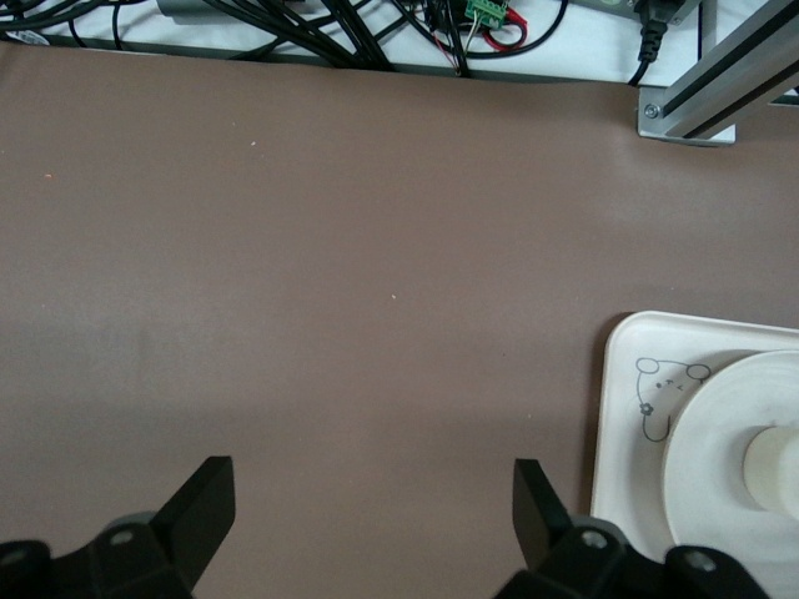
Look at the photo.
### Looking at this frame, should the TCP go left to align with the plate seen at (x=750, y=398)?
no

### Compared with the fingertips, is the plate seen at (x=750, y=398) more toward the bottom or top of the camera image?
The plate seen at (x=750, y=398) is nearer the top of the camera image than the fingertips.

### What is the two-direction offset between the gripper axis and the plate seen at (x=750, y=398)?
Move the gripper 27.9 centimeters to the right and 2.9 centimeters down.

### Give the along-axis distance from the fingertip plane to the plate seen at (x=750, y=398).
About 20.6 centimeters along the axis.

